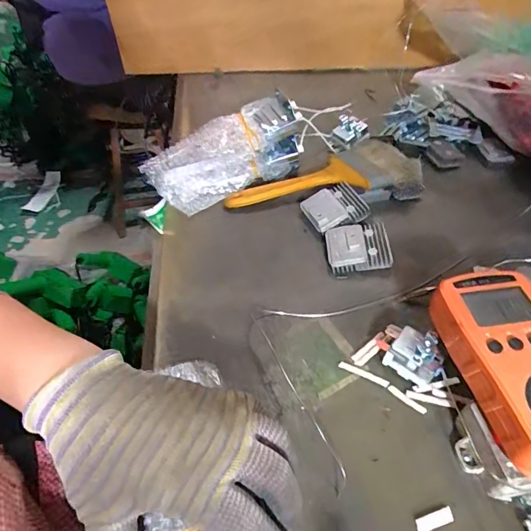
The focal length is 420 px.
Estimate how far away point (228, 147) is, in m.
0.43
